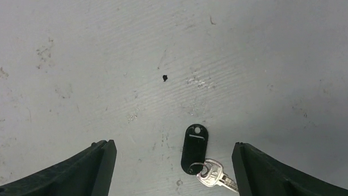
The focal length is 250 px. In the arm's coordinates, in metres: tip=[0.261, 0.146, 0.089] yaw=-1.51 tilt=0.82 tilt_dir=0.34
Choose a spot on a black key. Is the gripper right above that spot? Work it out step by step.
Black key: at (194, 148)
Going straight down, the gripper lands at: (200, 126)
Error right in the picture ≈ -0.005 m
Error up in the picture ≈ -0.021 m
Picture right, in the arm's axes = (cos(yaw), sin(yaw)) = (cos(-1.51), sin(-1.51)) = (0.061, -0.998)
Picture up, in the arm's axes = (-sin(yaw), cos(yaw)) = (0.998, 0.061)
Move = error right × picture right + error up × picture up = -0.005 × (0.061, -0.998) + (-0.021) × (0.998, 0.061) = (-0.021, 0.004) m
New position = tip + move = (0.261, 0.146) + (-0.021, 0.004) = (0.240, 0.150) m
Distance to move = √((-0.021)² + 0.004²) = 0.021 m
Lined up (within 0.02 m)? 0.021 ≥ 0.02, so no
